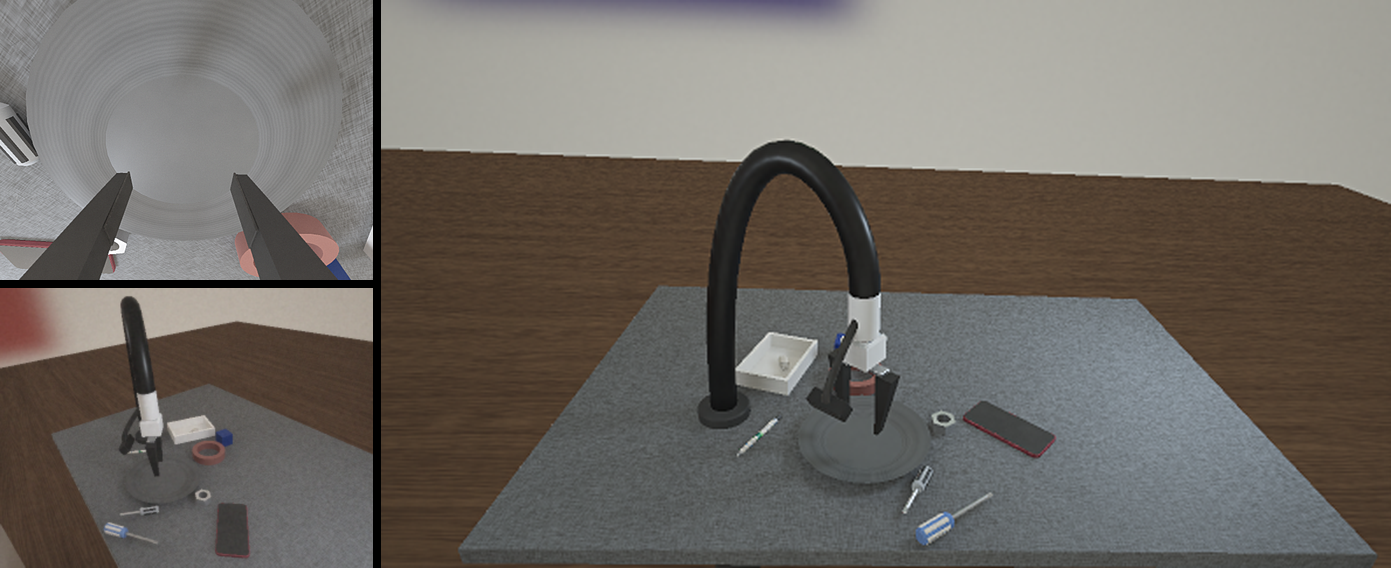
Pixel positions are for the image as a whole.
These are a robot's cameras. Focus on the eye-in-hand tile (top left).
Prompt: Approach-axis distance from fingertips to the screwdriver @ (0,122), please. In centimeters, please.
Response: Around 2.7 cm.

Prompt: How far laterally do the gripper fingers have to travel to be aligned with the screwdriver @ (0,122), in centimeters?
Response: 12.4 cm left.

